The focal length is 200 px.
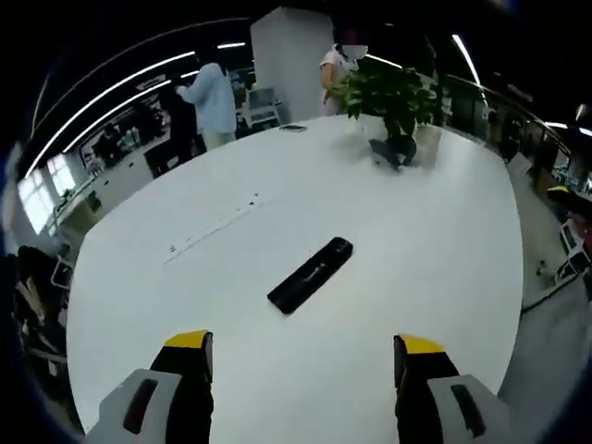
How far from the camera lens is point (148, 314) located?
23.2 centimetres

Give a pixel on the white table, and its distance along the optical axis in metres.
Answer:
(426, 259), 0.285 metres

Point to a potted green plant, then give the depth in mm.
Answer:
[393, 102], 442 mm

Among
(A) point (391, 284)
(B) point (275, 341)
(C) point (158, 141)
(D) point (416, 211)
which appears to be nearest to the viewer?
(B) point (275, 341)

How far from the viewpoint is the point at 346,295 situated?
25.6 cm

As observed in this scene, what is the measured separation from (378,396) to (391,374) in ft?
0.104

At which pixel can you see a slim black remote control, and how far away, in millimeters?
(311, 274), 272 millimeters

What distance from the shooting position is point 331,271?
11.11 inches

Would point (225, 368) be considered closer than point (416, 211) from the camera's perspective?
Yes

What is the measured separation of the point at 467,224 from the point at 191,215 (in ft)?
2.159

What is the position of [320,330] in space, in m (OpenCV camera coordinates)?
(0.019, 0.118, 0.224)

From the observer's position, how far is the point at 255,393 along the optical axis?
0.547ft

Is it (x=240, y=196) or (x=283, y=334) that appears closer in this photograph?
(x=283, y=334)

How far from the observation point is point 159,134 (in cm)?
161.4

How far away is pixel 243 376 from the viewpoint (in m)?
0.182

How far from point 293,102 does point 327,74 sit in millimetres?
1234

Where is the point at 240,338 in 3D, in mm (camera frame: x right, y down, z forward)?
(-83, 132, 219)

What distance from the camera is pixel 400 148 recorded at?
51.9 cm

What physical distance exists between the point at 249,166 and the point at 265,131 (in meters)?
0.443

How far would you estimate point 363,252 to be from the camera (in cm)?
30.8
